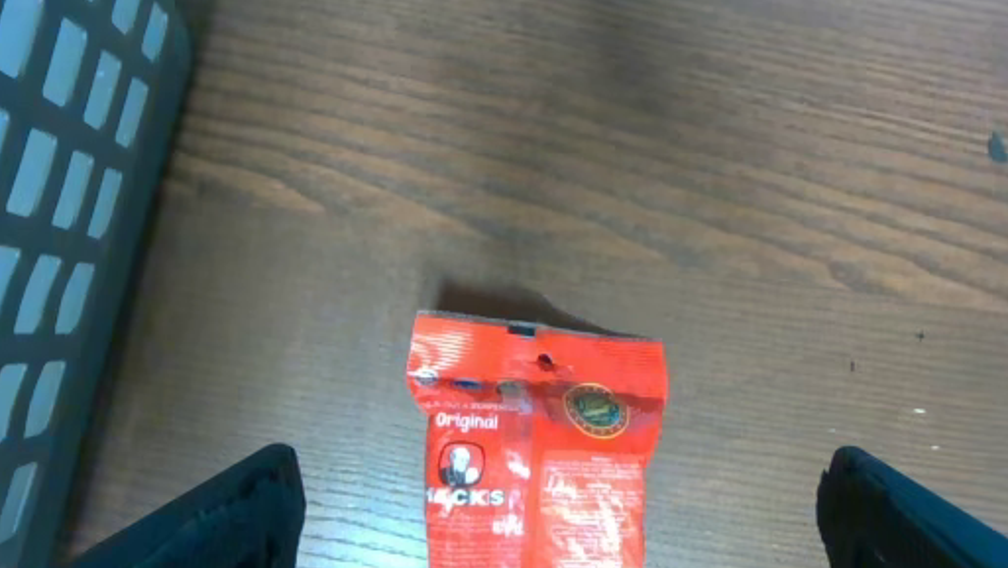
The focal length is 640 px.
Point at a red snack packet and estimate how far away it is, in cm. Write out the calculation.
Location: (541, 399)
Opposite edges: (427, 459), (643, 486)
Size in the image = √((643 − 427)² + (486 − 459)²) = 218 px
Actual size ≈ 8.6 cm
Depth = focal length × actual size / size in the image = 640 × 8.6 / 218 = 25.2 cm
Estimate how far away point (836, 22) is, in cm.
32.9
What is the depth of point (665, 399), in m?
0.28
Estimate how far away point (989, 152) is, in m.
0.32
